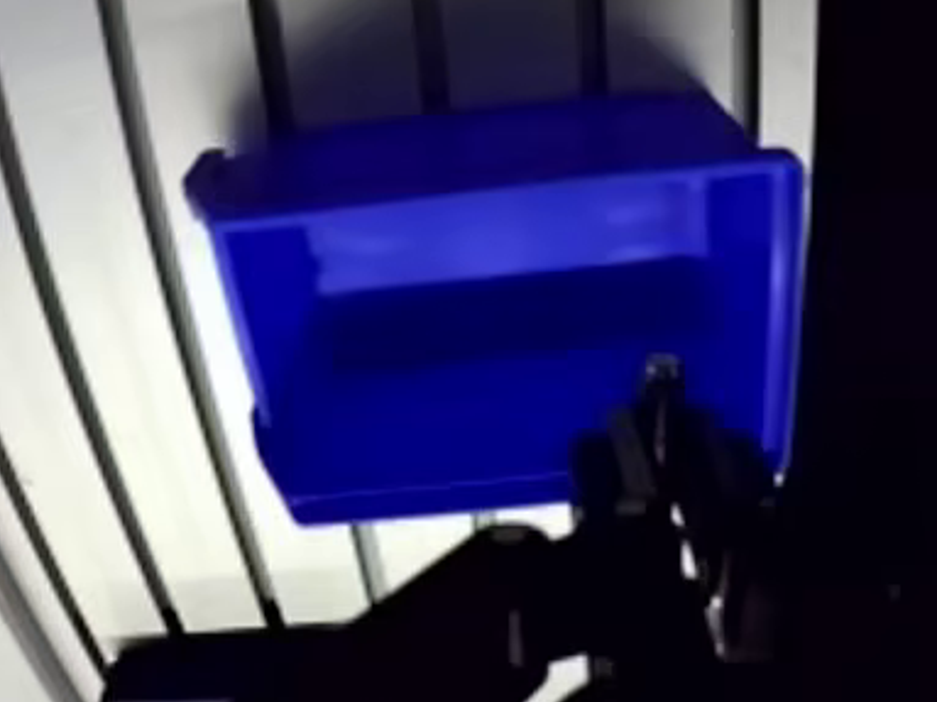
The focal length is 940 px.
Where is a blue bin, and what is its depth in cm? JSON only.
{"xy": [468, 255], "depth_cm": 31.3}
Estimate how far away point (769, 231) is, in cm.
24.4
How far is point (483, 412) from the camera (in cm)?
30.2
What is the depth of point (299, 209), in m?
0.234
